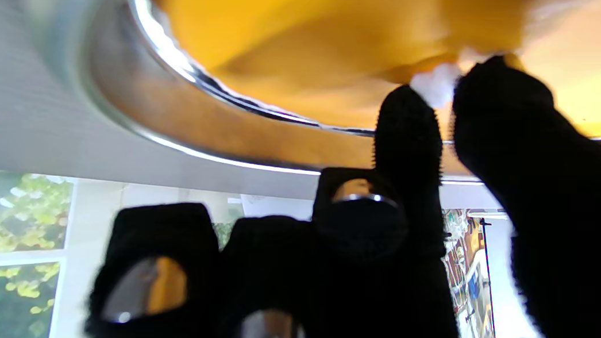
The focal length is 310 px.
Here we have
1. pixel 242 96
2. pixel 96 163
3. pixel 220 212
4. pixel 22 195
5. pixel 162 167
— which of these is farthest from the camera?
pixel 220 212

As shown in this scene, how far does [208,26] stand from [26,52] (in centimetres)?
5.4

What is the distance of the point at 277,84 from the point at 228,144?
0.082 ft

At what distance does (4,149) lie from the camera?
0.20 meters

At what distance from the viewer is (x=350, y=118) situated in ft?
0.41

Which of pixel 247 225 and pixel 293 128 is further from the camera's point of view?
pixel 293 128

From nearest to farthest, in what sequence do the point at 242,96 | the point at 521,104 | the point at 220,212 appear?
1. the point at 521,104
2. the point at 242,96
3. the point at 220,212

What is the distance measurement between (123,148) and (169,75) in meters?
0.14

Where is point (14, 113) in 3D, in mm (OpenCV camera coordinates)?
(-118, -23, 130)

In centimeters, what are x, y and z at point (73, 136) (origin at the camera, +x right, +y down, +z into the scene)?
(-11.8, -1.7, 16.4)

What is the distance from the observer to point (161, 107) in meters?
0.08

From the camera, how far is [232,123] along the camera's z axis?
10.2 centimetres

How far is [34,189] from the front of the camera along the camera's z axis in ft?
1.02

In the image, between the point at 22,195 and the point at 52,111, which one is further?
the point at 22,195

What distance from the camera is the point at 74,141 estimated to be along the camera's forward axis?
175 millimetres

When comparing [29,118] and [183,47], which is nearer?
[183,47]

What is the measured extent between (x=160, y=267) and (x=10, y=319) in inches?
13.87

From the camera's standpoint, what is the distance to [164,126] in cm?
7.9

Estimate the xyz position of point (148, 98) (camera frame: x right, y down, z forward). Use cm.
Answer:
(-3.5, -1.6, 7.2)

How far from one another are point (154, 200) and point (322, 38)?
372 mm

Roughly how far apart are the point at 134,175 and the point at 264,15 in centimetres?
28.8

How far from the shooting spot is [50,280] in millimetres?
315

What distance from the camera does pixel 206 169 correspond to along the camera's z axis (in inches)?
11.38
